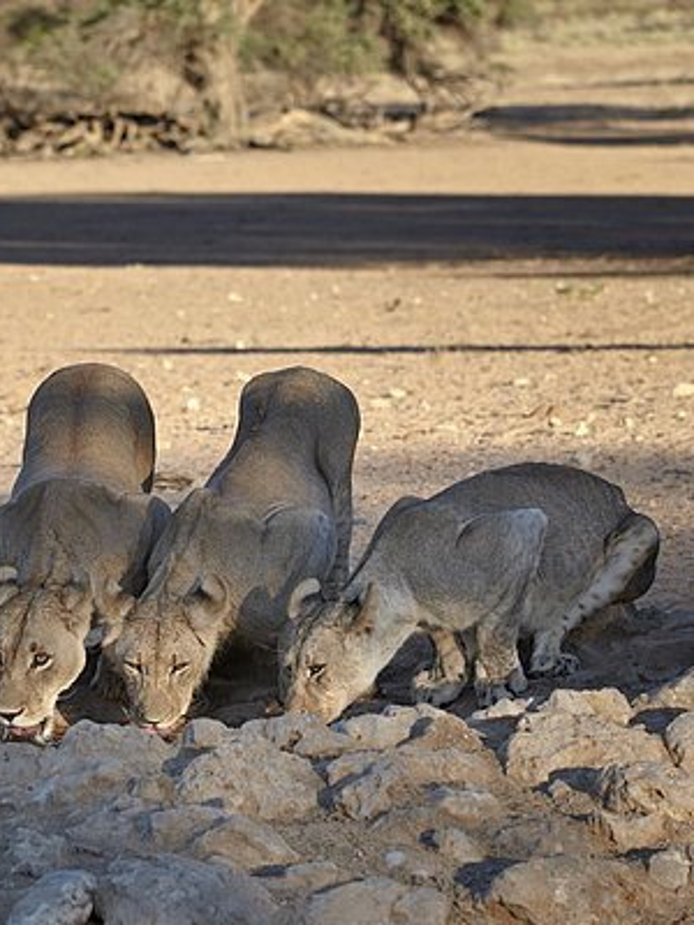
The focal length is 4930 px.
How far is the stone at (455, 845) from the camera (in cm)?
1118.7
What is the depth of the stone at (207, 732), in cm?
1249.2
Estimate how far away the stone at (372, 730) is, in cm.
1246.1
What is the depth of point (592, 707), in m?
12.773
